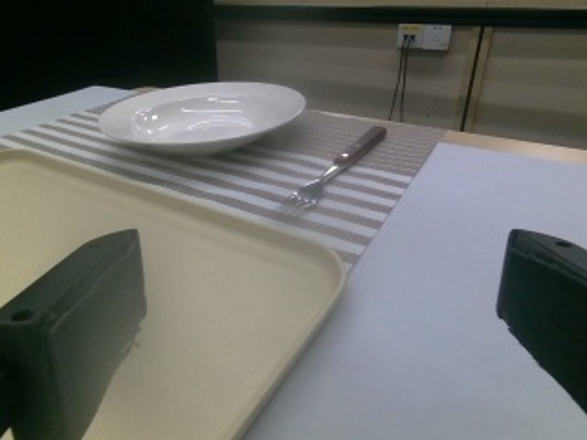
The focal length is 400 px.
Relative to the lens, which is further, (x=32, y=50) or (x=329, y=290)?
(x=32, y=50)

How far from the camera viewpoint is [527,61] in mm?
1256

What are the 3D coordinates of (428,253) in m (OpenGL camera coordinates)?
(0.084, -0.021, -0.249)

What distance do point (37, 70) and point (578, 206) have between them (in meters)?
1.017

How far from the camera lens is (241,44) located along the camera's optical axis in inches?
63.94

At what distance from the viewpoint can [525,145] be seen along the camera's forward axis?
17.54 inches

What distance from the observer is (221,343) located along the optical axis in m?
0.187

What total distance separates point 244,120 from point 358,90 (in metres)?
1.170

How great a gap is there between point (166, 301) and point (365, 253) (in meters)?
0.122

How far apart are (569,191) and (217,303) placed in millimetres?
282

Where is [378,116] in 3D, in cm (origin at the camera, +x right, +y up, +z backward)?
(32.6, 39.7, -153.4)

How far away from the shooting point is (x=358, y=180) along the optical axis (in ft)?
1.100

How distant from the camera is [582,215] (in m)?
0.281

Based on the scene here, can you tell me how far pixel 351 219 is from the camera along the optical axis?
0.938ft

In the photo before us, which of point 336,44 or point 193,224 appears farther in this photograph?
point 336,44

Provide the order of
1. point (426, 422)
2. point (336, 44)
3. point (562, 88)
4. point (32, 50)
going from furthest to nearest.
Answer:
1. point (336, 44)
2. point (562, 88)
3. point (32, 50)
4. point (426, 422)

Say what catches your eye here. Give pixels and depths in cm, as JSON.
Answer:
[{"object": "tray", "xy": [173, 275], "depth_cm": 23.1}]

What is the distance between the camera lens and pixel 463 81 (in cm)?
135.8
